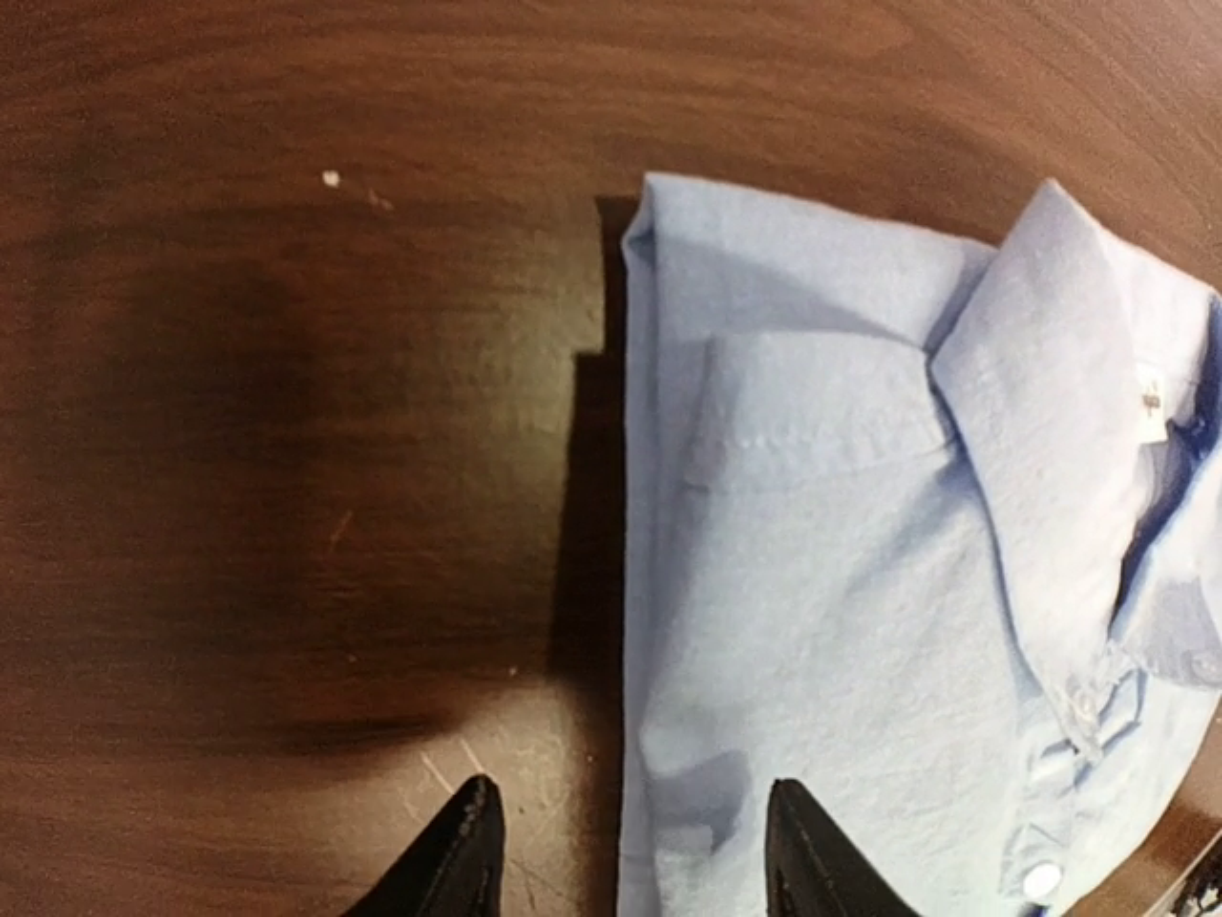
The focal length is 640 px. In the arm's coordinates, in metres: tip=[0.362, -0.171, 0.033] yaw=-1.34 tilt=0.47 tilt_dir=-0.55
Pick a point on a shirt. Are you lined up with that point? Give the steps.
Shirt: pixel (927, 457)
Going straight down, the gripper lands at: (619, 788)
Gap right in the picture ≈ 0.050 m
Gap up in the picture ≈ 0.055 m
Picture right, in the arm's axes = (cos(yaw), sin(yaw)) = (cos(-1.34), sin(-1.34)) = (0.229, -0.973)
Picture up, in the arm's axes = (-sin(yaw), cos(yaw)) = (0.973, 0.229)
Move = gap right * picture right + gap up * picture up = 0.050 * (0.229, -0.973) + 0.055 * (0.973, 0.229) = (0.065, -0.036) m
Target = tip + move = (0.362, -0.171) + (0.065, -0.036) = (0.427, -0.207) m
Distance to move = sqrt(0.065^2 + (-0.036)^2) = 0.074 m
Lined up (within 0.02 m)? 0.074 >= 0.02, so no
